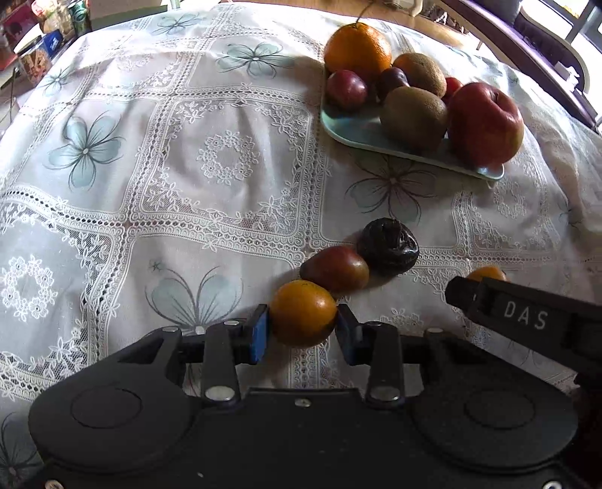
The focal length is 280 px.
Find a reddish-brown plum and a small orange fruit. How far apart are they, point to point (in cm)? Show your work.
Reddish-brown plum: pixel (337, 269), depth ≈ 16.6 cm
Small orange fruit: pixel (303, 312), depth ≈ 13.3 cm
Difference in the image plane ≈ 2.7 cm
Depth difference = 16.6 - 13.3 = 3.3 cm
Distance = √(difference in the image plane² + depth difference²) = √(2.7² + 3.3²) = 4.3 cm
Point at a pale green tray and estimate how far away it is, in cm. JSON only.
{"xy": [351, 129], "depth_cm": 21.7}
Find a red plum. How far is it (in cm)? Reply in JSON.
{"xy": [345, 90], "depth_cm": 20.6}
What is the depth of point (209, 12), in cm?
28.6
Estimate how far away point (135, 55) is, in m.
0.211
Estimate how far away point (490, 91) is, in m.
0.178
